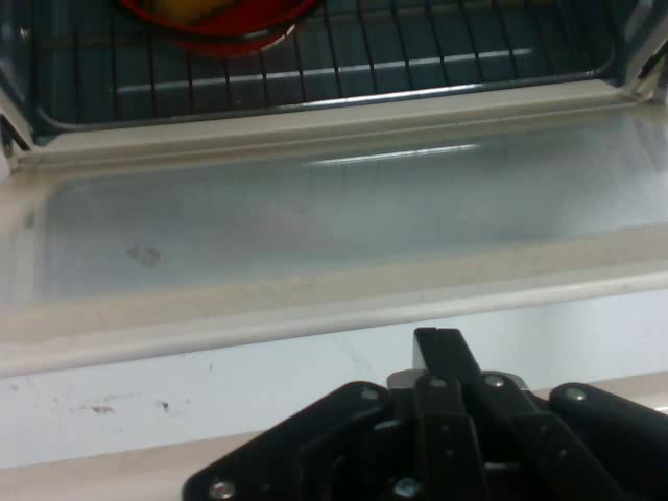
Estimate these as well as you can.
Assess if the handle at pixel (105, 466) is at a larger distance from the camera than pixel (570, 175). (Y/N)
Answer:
N
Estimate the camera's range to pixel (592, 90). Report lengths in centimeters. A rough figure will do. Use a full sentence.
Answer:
In this image, the depth of pixel (592, 90) is roughly 42cm.
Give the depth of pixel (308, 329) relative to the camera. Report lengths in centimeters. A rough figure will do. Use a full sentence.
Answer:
Measured from the camera, pixel (308, 329) is 40cm away.
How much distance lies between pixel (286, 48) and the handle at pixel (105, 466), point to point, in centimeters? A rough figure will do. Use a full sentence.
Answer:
The 3D distance between pixel (286, 48) and the handle at pixel (105, 466) comes to 29cm.
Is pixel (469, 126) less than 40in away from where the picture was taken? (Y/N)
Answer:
Y
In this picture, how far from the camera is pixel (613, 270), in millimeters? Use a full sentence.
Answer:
The estimated depth of pixel (613, 270) from the camera is 423mm.
